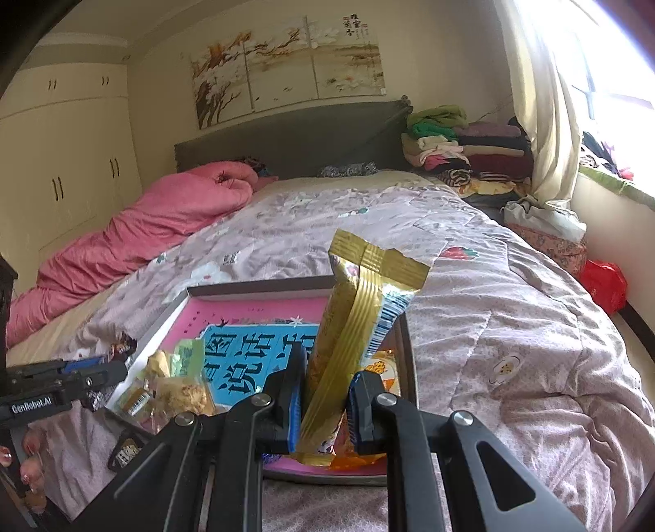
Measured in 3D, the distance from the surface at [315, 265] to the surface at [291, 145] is one hundred eighty-one centimetres.
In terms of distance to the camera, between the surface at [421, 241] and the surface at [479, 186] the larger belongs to the surface at [479, 186].
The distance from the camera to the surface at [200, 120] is one hundred eighty-five centimetres.
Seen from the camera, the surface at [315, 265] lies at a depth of forty-two centimetres.
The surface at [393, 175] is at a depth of one hundred forty centimetres.
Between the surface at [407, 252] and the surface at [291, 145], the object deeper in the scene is the surface at [291, 145].
